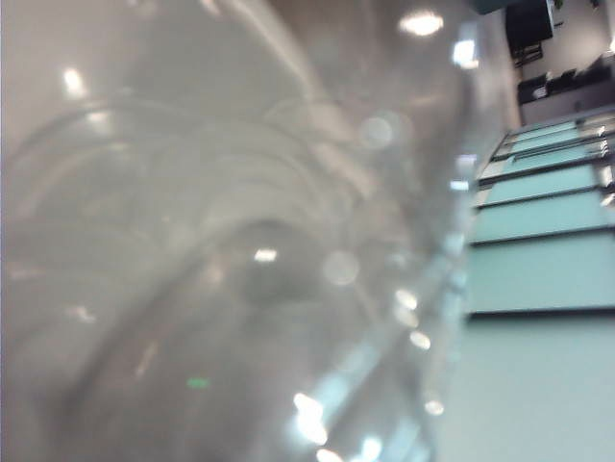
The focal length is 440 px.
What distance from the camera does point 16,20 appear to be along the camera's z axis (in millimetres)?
192

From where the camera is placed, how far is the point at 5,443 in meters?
0.170

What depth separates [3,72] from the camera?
0.186 meters
